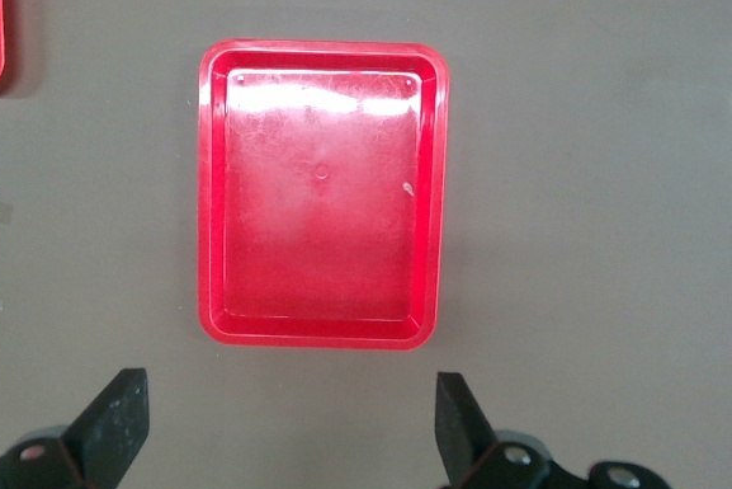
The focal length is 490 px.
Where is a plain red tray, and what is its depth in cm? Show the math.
Pixel: (324, 132)
Edges: (317, 345), (325, 42)
Size in pixels = sqrt((325 - 317)**2 + (345 - 42)**2) = 303 px
True size ~ 33.1 cm
Depth = focal length * true size / size in pixels = 490 * 33.1 / 303 = 53.5 cm
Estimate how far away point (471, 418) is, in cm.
12.0
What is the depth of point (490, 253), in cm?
56.8
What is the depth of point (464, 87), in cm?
54.9
